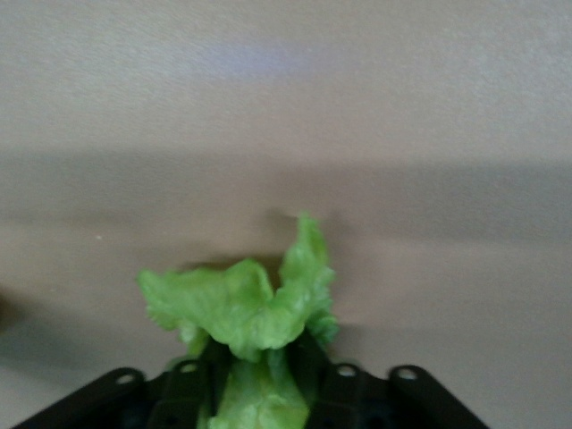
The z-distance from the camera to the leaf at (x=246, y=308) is 123 mm.
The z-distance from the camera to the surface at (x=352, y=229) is 140 mm.
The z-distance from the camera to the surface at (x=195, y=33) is 127 mm.
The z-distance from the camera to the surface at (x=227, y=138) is 136 mm.
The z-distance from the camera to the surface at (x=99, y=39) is 130 mm.
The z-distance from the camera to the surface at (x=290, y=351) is 132 mm.
